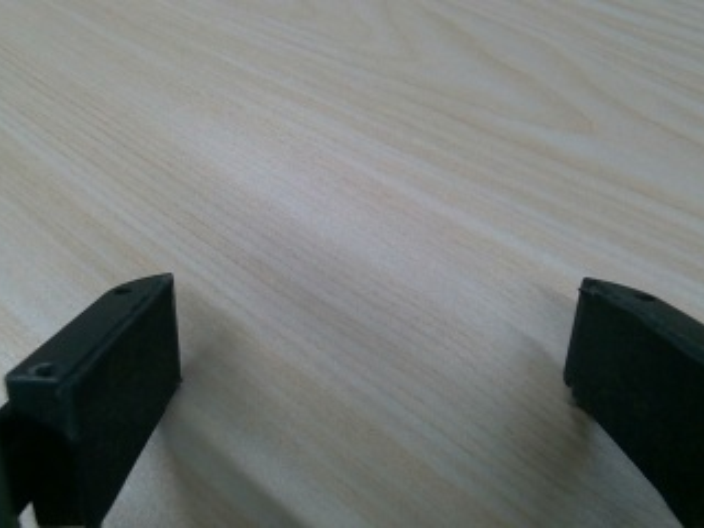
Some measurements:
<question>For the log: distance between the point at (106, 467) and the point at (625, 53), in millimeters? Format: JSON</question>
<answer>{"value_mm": 178}</answer>
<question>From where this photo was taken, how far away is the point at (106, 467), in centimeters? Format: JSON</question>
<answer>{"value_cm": 6.0}</answer>
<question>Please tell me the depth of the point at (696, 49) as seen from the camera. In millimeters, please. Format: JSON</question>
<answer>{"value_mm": 157}</answer>
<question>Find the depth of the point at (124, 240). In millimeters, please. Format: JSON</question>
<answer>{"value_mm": 113}</answer>
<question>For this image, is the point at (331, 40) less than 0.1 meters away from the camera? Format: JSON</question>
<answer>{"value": false}</answer>
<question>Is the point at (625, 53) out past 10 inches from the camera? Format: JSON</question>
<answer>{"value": false}</answer>
